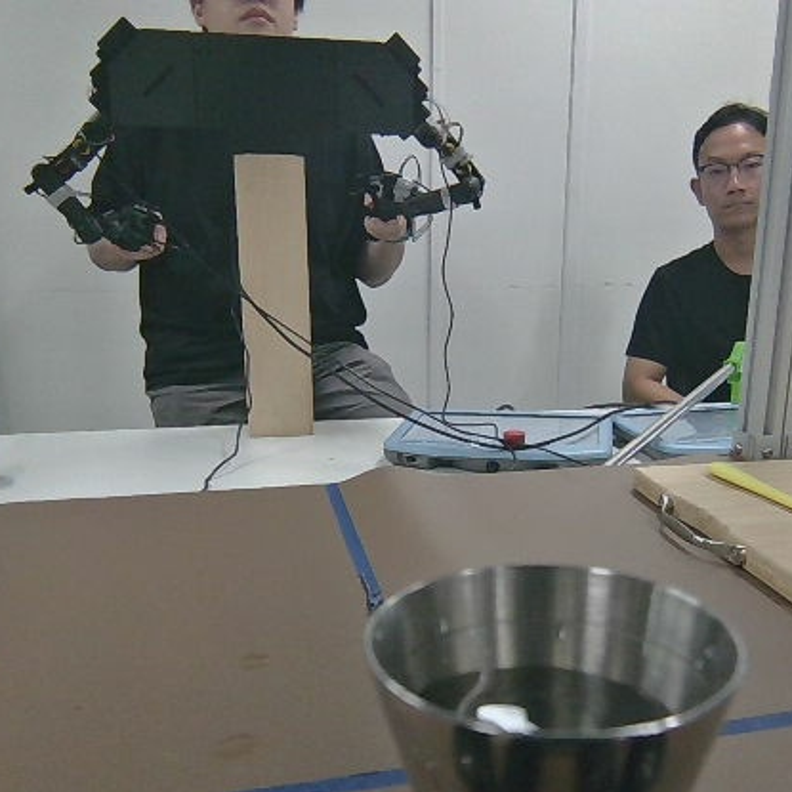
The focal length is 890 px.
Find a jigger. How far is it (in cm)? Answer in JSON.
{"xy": [554, 695], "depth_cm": 13.7}
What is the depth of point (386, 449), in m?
1.157
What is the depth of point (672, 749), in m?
0.100
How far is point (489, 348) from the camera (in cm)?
272.9
